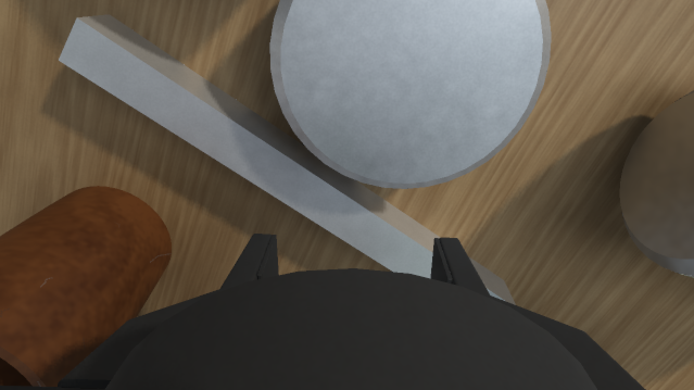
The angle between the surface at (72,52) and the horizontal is 0°.
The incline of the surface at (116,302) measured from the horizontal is 89°.
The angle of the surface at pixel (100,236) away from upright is 2°.
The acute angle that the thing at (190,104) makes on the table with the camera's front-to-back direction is 57°.
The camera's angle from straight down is 28°.
